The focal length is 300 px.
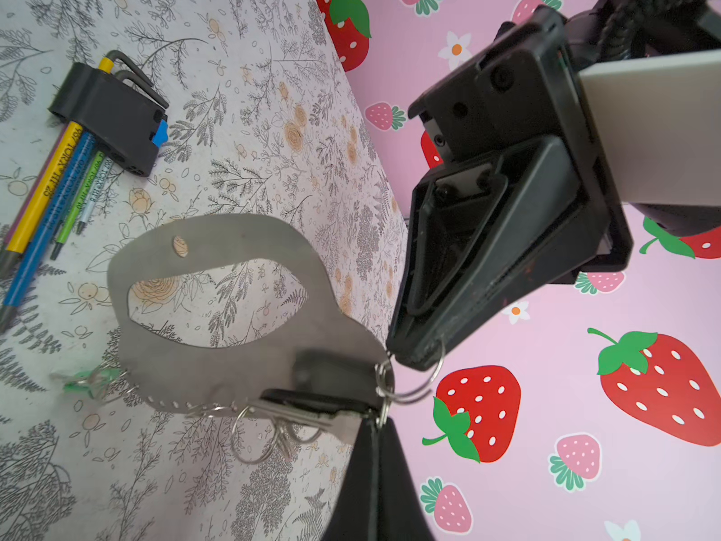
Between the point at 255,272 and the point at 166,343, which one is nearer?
the point at 166,343

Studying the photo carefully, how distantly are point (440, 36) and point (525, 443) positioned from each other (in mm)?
740

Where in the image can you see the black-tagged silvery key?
(315, 404)

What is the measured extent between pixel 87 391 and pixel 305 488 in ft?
0.981

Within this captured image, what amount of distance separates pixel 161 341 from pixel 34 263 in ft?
0.296

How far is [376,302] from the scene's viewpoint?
2.167 feet

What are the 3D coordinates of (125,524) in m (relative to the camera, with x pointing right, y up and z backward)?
(-0.167, -0.169, -0.230)

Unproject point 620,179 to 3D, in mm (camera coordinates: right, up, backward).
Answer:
(102, 34, -112)

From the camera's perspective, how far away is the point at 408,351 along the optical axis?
0.095 metres

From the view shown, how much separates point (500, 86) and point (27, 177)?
266mm

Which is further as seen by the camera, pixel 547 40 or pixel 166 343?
pixel 166 343

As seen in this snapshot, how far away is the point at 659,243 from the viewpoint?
2.098 ft

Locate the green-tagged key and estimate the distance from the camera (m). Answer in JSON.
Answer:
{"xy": [90, 377], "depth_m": 0.216}

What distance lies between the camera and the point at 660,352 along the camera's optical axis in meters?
0.541

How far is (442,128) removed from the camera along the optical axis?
0.127 metres

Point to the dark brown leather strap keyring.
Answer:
[212, 374]

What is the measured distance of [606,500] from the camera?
47.3cm

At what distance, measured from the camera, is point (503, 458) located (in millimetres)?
557

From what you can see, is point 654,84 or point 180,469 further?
point 180,469

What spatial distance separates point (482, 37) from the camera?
21.63 inches
